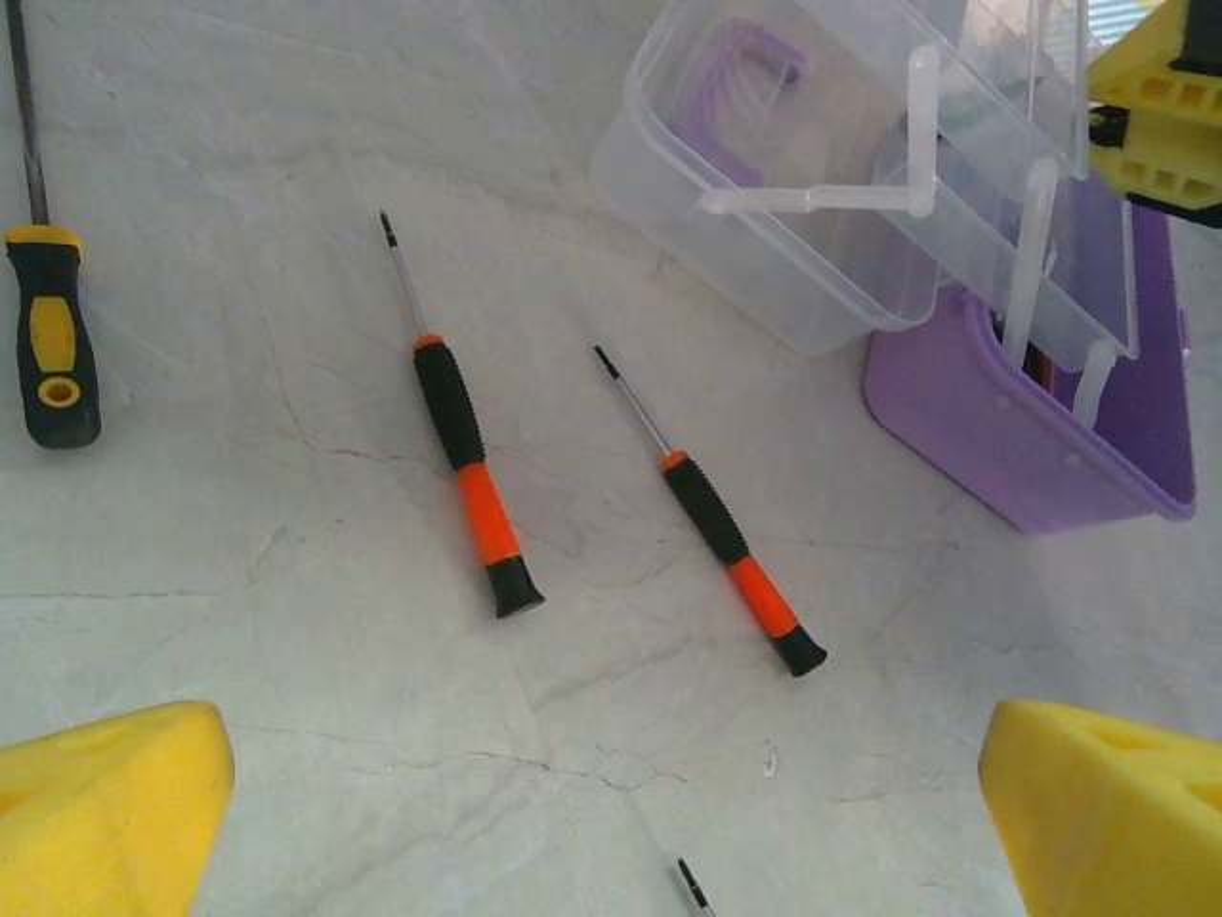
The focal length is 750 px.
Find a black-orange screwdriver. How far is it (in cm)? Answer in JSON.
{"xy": [690, 486], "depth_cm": 27.9}
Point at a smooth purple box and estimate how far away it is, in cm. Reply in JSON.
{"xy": [944, 390], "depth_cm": 33.1}
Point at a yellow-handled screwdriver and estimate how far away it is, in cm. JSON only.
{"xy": [62, 402], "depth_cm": 18.3}
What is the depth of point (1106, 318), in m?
0.32
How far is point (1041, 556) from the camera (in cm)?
39.3
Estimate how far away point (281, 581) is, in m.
0.21
